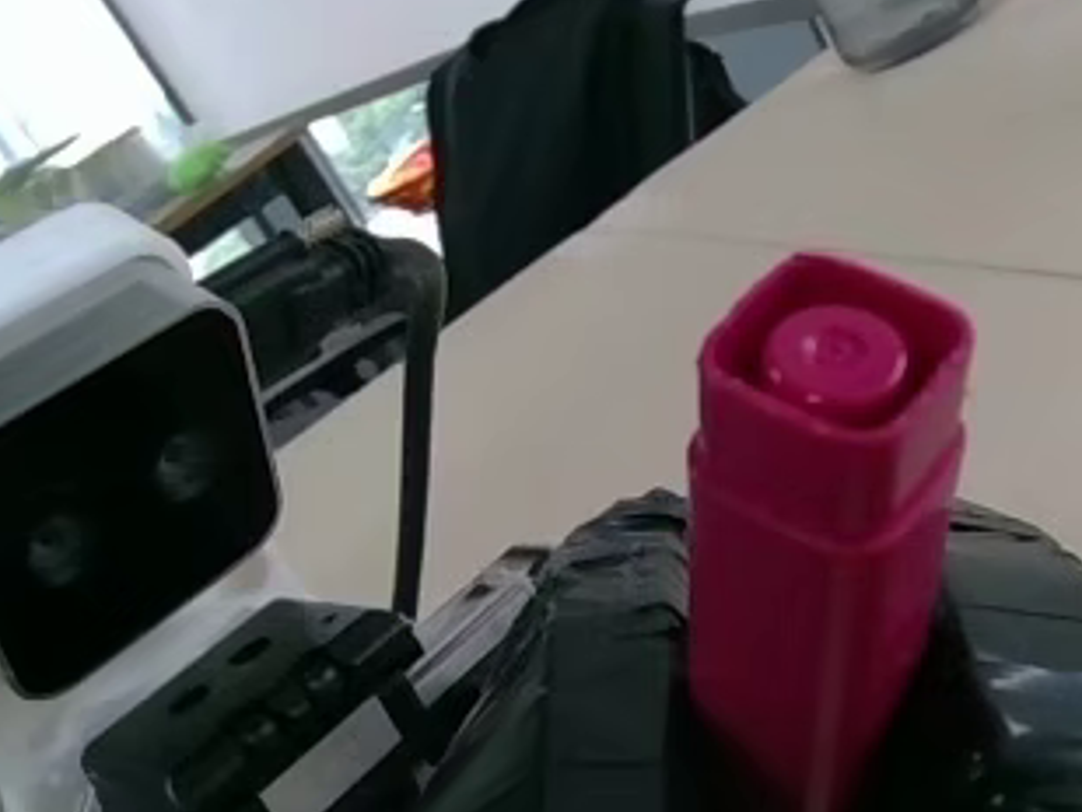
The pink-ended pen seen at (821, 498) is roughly 0.012 m across.
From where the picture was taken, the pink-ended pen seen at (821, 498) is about 0.060 m away.
